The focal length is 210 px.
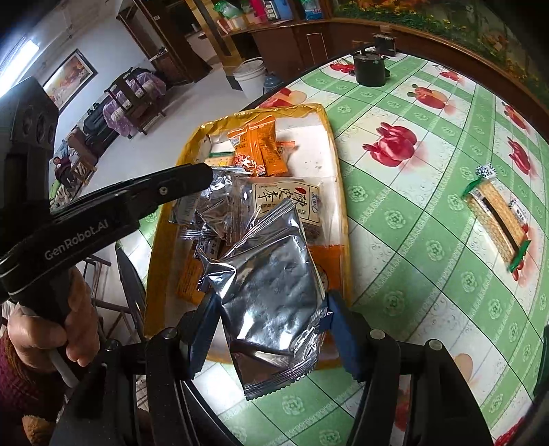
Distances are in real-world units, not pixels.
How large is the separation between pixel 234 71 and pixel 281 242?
6.845ft

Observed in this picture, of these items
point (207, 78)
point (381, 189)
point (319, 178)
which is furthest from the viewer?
point (207, 78)

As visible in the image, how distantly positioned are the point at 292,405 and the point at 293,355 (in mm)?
102

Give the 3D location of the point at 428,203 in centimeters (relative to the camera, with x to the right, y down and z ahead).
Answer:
(16.7, -3.5, 17.8)

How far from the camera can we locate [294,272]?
10.7cm

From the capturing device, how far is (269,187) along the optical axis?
0.589 ft

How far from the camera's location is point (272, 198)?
0.173 m

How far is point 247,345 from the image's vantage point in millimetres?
100

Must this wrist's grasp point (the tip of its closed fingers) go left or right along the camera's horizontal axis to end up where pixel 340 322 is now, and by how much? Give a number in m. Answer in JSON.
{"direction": "right", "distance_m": 0.030}

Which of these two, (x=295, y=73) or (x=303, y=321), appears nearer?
(x=303, y=321)

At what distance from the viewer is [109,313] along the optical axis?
1.133 meters

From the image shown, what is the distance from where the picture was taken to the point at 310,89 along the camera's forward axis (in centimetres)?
31.8

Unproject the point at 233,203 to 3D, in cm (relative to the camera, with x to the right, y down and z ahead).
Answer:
(-3.6, -3.1, 19.4)

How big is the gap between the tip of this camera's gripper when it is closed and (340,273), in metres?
0.076

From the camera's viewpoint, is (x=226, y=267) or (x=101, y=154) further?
(x=101, y=154)

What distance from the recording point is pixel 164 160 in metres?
1.824

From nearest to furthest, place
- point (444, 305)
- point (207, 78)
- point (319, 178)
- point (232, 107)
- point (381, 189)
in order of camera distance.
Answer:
point (444, 305) → point (381, 189) → point (319, 178) → point (232, 107) → point (207, 78)

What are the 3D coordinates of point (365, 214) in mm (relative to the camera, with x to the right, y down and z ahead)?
(95, -23, 197)

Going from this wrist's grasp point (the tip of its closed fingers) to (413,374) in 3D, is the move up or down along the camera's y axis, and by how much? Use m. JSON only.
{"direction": "down", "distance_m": 0.017}

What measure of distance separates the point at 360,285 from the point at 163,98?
13.125 feet

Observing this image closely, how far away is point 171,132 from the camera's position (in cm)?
204.9

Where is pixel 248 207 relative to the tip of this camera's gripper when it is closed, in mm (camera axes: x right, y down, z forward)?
(-21, -61, 49)

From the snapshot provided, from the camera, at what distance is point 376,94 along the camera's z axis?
26.7 cm

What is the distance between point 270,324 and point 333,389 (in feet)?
0.361

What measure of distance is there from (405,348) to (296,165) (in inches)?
8.91

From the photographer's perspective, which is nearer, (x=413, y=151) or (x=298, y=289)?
(x=298, y=289)

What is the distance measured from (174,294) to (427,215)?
0.283 metres
